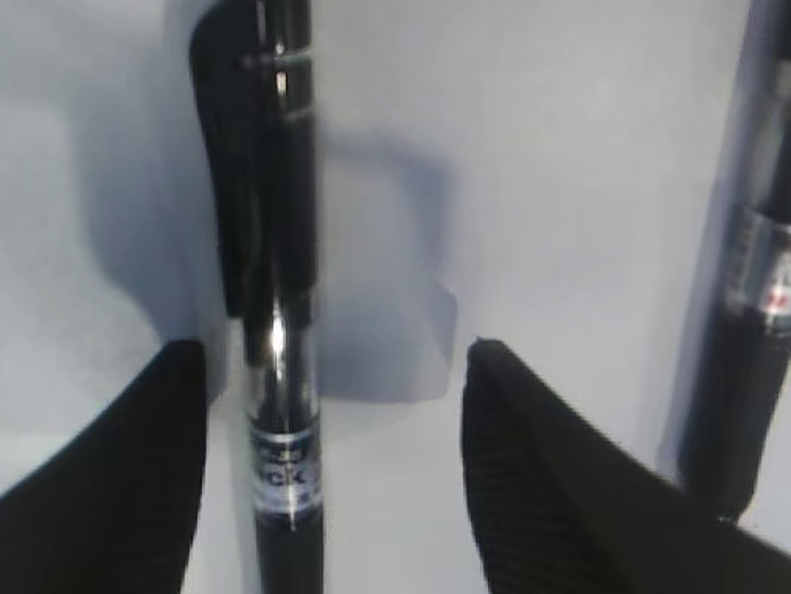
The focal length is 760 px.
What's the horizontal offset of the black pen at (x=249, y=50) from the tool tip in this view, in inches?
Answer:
Left: 0.4 in
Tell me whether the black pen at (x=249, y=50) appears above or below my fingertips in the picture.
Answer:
Above
